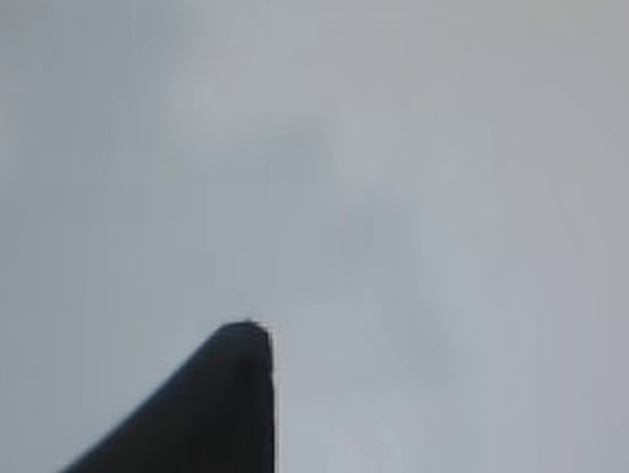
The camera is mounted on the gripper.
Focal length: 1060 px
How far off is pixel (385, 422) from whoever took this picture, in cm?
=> 39.9
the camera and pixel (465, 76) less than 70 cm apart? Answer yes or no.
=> yes
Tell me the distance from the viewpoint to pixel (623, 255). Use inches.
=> 15.0
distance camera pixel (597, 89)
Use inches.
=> 15.3
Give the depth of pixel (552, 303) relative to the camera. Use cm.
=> 38.6
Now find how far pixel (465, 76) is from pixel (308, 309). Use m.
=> 0.107
